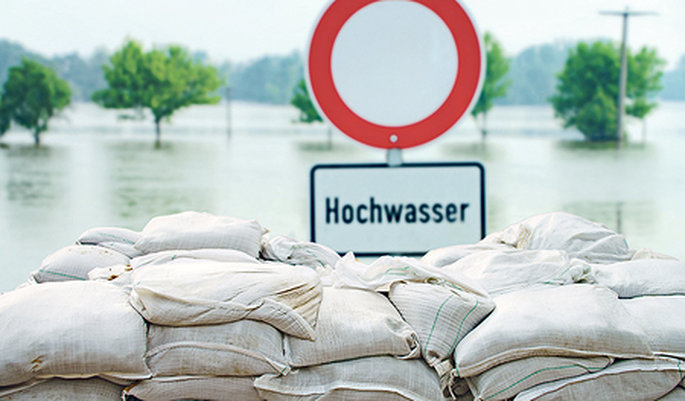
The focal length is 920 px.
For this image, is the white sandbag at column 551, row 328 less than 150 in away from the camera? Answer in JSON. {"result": true}
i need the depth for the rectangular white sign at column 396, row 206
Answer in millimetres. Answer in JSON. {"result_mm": 3102}
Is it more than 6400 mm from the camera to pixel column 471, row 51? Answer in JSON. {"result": false}
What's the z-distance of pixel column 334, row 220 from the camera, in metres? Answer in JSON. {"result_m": 3.134}
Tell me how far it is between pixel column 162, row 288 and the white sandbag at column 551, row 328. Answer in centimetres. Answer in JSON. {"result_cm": 110.9}
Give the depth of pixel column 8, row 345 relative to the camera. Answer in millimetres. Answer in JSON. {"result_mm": 2477}
